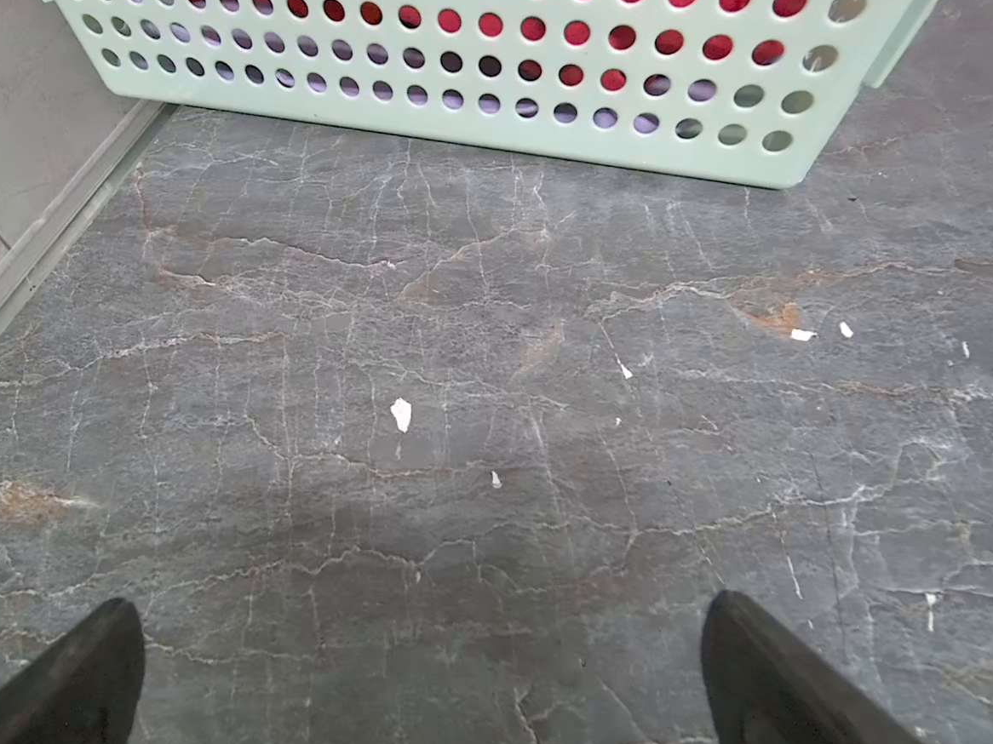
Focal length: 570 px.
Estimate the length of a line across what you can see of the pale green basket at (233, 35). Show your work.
Real size ≈ 31.6 cm
Opposite edges: (60, 8), (932, 8)
Size in the image = 932 - 60 = 872 px
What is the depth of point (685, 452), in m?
0.17
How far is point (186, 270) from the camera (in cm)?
22.2
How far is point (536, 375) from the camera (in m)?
0.18
